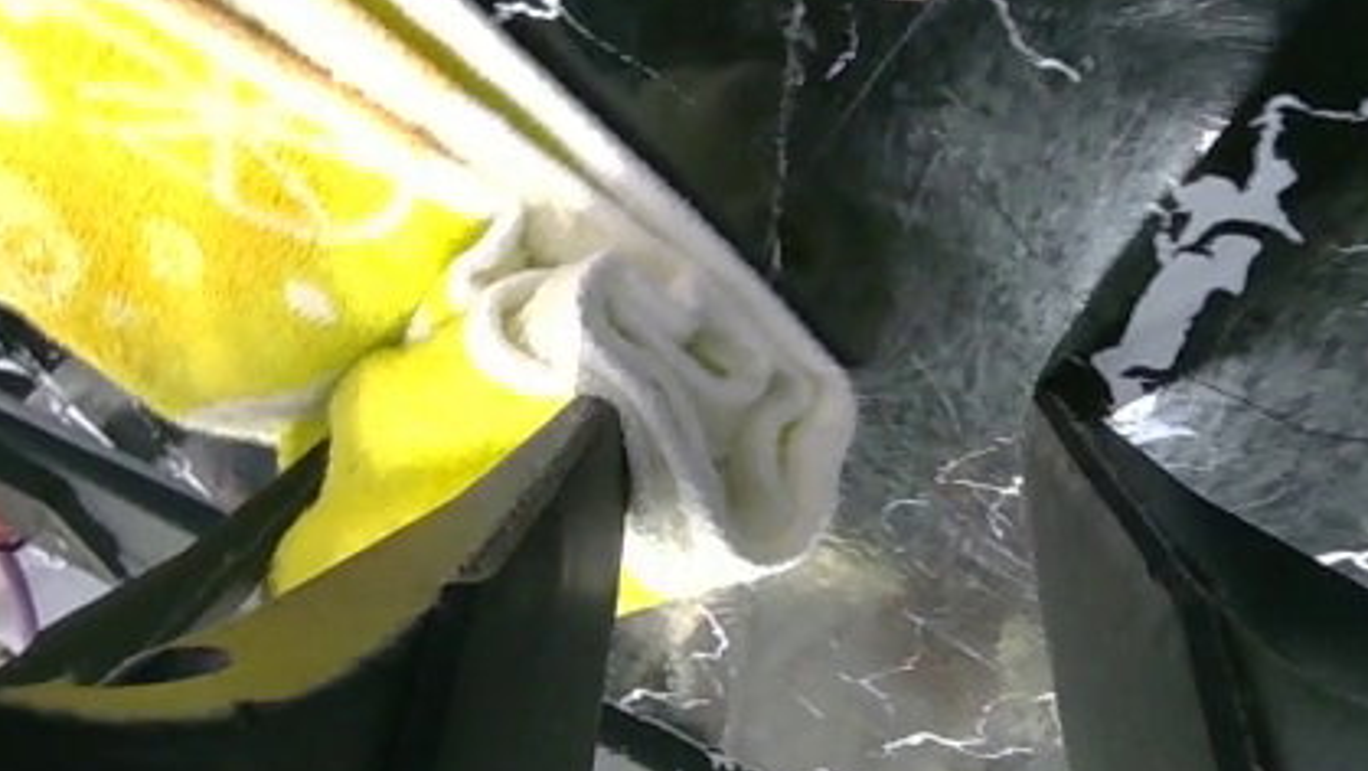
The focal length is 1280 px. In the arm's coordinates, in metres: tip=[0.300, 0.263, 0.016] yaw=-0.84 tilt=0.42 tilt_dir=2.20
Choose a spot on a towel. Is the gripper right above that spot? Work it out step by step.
Towel: pixel (122, 60)
Where the gripper would land: (854, 368)
Gap right in the image ≈ -0.090 m
Gap up in the image ≈ 0.027 m
Image right, in the arm's axes = (cos(yaw), sin(yaw)) = (cos(-0.84), sin(-0.84)) = (0.667, -0.745)
Image up, in the arm's axes = (-sin(yaw), cos(yaw)) = (0.745, 0.667)
Move = gap right × image right + gap up × image up = -0.090 × (0.667, -0.745) + 0.027 × (0.745, 0.667) = (-0.040, 0.085) m
New position = tip + move = (0.300, 0.263) + (-0.040, 0.085) = (0.260, 0.348) m
Length of the move = √((-0.040)² + 0.085²) = 0.094 m
Lined up (within 0.02 m)? 0.094 ≥ 0.02, so no
